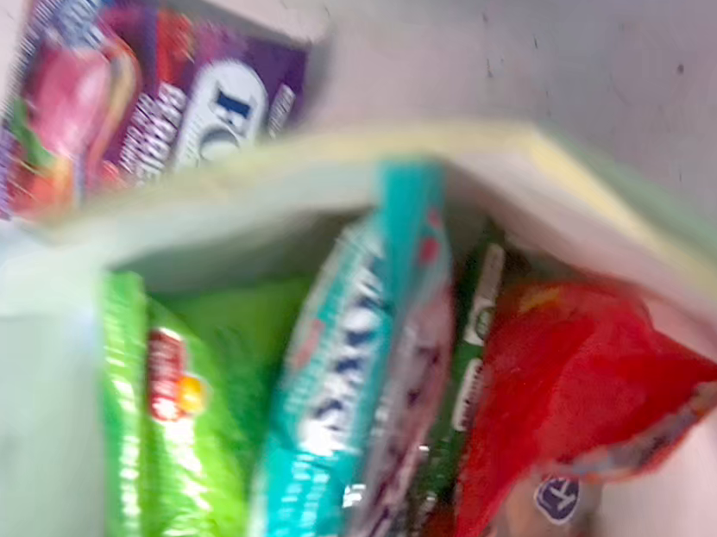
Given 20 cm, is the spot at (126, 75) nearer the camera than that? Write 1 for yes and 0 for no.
0
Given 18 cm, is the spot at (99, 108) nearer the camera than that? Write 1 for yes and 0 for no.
0
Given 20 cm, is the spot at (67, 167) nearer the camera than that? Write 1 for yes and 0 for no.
0
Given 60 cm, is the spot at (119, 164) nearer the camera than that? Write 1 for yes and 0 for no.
1
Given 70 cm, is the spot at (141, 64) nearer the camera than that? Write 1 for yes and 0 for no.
1
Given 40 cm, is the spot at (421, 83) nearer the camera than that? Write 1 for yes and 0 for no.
1
